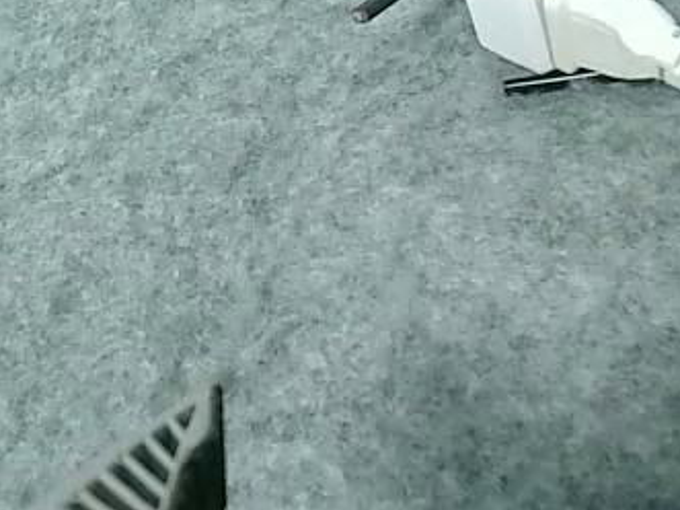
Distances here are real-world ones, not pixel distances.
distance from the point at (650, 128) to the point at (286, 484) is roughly 9.2 cm
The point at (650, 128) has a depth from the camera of 17.0 cm.
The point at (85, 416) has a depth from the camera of 17.9 cm.
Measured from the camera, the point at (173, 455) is 11.2 cm away.
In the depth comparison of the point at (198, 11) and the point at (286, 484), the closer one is the point at (286, 484).
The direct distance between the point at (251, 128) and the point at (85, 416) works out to 6.7 cm.
